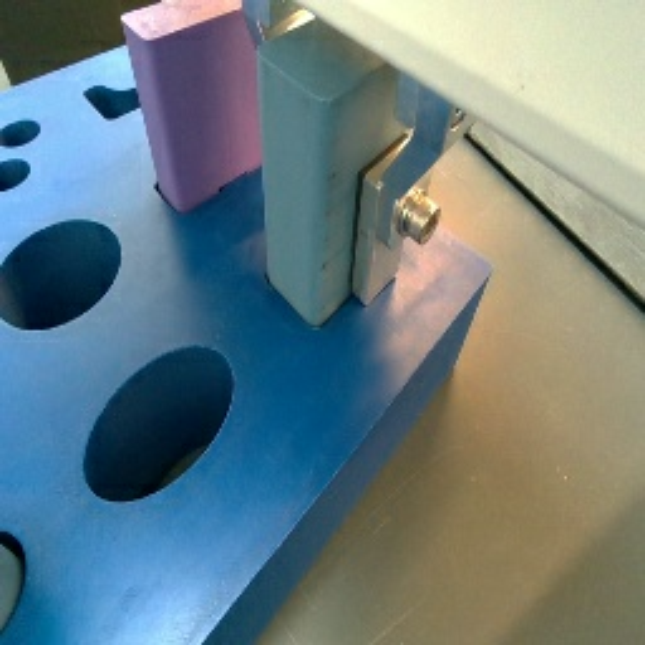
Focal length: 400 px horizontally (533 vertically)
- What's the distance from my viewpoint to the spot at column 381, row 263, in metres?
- 0.138 metres
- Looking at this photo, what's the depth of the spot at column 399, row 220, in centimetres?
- 11.9 centimetres
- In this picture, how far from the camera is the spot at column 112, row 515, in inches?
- 4.2 inches
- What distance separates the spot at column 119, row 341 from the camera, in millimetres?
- 134 millimetres
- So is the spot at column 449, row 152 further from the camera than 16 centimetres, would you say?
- Yes
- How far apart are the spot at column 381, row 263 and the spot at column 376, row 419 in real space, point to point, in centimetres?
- 4.1 centimetres
